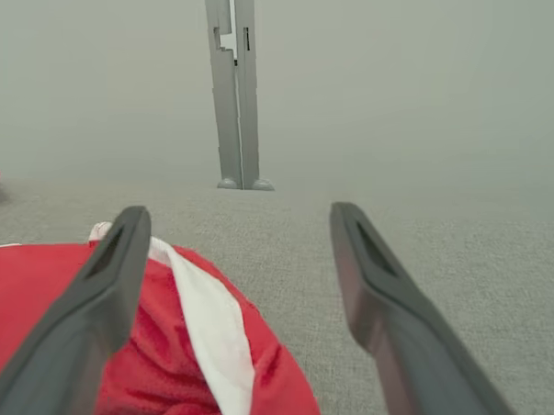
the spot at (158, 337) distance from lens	19.4 centimeters.
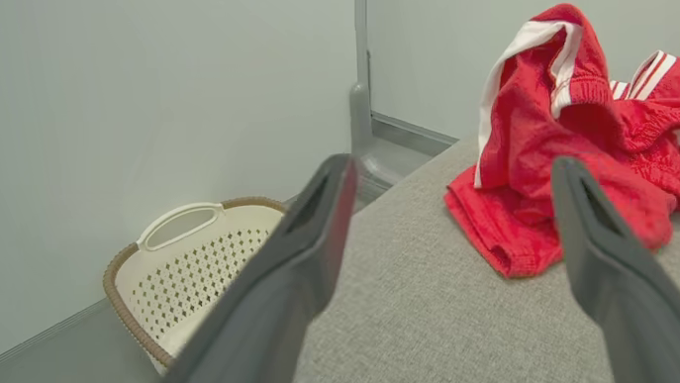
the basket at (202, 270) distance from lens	77.0 centimeters.
